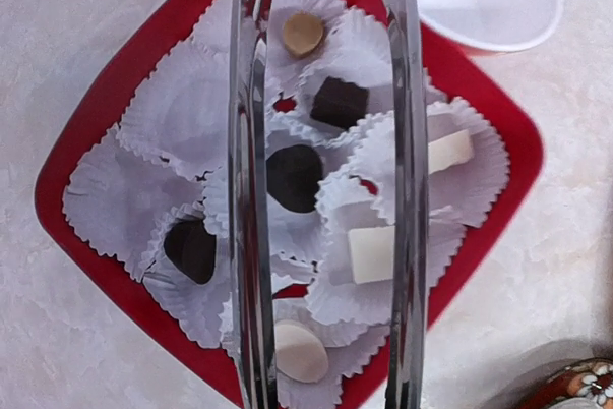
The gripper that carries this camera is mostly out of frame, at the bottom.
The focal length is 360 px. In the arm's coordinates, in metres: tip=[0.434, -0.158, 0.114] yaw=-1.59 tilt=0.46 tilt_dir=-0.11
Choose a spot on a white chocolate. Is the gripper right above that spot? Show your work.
White chocolate: pixel (301, 356)
Spot straight below the gripper: (322, 328)
Offset right in the image ≈ -0.012 m
Offset up in the image ≈ -0.016 m
Image right, in the arm's axes = (cos(yaw), sin(yaw)) = (cos(-1.59), sin(-1.59)) = (-0.019, -1.000)
Image up, in the arm's axes = (-sin(yaw), cos(yaw)) = (1.000, -0.019)
Move = offset right × image right + offset up × image up = -0.012 × (-0.019, -1.000) + (-0.016) × (1.000, -0.019) = (-0.016, 0.012) m
New position = tip + move = (0.434, -0.158) + (-0.016, 0.012) = (0.418, -0.146) m
Distance to move = √((-0.016)² + 0.012²) = 0.02000 m
Lined up (within 0.02 m)? 0.02000 ≥ 0.02, so no
